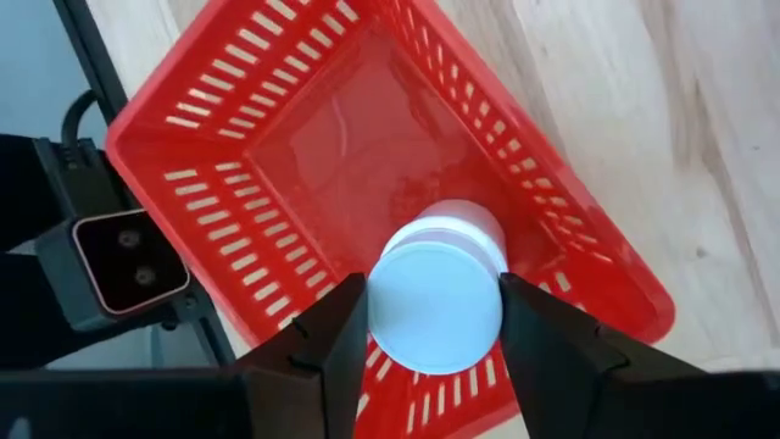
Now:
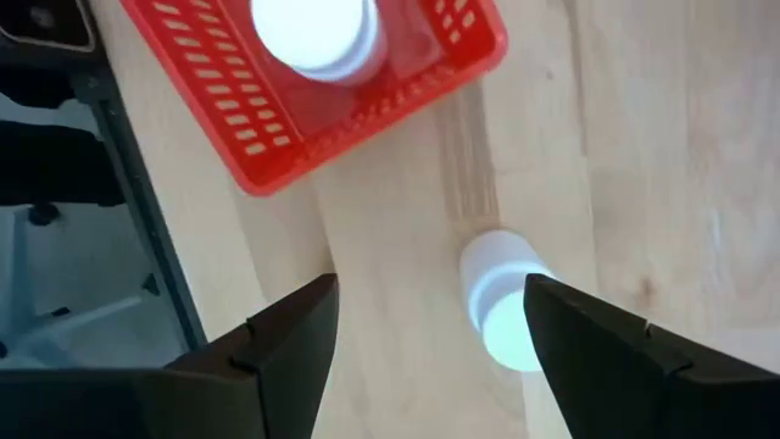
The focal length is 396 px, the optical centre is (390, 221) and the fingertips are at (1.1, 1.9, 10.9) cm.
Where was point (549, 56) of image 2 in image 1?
[699, 233]
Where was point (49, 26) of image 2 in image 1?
[151, 281]
